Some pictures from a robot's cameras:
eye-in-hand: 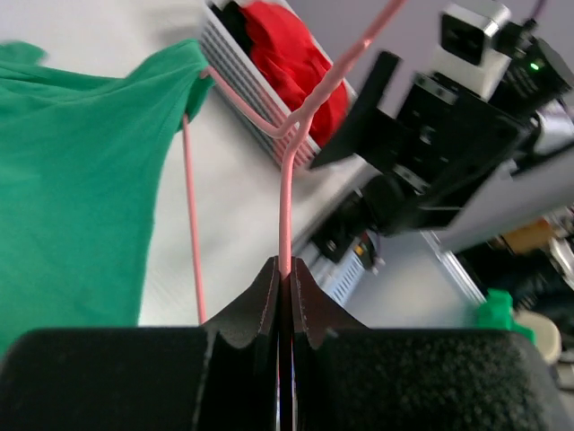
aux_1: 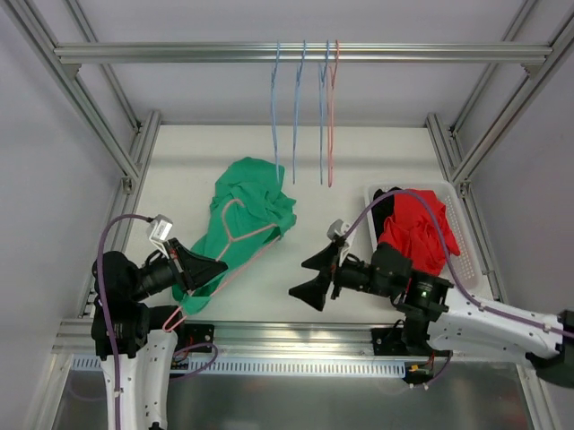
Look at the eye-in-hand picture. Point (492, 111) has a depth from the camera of 26.9 cm.
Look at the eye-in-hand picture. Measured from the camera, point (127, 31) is 51.8 cm away.
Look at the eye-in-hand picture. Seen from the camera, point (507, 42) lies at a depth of 24.9 cm.
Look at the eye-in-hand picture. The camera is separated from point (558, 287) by 179.9 cm.
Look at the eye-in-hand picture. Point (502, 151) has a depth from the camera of 25.8 cm.
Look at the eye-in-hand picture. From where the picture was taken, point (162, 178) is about 45.0 cm away.
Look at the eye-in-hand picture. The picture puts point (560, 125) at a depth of 48.8 cm.
